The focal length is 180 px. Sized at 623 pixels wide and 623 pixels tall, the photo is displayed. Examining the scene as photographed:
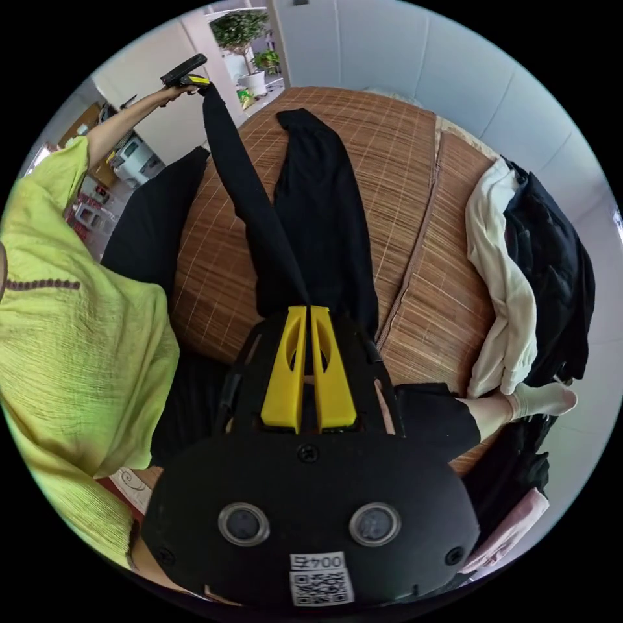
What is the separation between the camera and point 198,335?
47.5 centimetres

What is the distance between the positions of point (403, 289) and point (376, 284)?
0.070 m

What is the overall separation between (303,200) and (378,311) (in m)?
0.373

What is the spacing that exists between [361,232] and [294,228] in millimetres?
179

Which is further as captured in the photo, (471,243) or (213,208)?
(213,208)

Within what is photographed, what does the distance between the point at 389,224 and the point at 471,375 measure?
0.492 meters

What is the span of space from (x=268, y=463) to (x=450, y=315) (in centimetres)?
52.5

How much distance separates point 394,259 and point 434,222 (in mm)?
201

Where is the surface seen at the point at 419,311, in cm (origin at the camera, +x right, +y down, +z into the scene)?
(26.4, -1.2, 41.4)

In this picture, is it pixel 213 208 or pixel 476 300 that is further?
pixel 213 208

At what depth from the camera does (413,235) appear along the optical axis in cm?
43.5

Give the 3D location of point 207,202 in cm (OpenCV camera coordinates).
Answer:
(-39.2, -41.3, 51.5)

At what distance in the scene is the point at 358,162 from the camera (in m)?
0.478

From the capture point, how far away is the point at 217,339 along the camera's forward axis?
1.531 feet

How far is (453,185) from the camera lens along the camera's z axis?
438mm

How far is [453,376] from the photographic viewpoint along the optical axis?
0.391 metres

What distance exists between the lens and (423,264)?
0.424 m

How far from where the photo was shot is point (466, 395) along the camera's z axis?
0.380 meters

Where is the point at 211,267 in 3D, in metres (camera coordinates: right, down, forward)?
(-0.314, -0.151, 0.489)

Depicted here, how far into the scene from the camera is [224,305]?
1.548ft
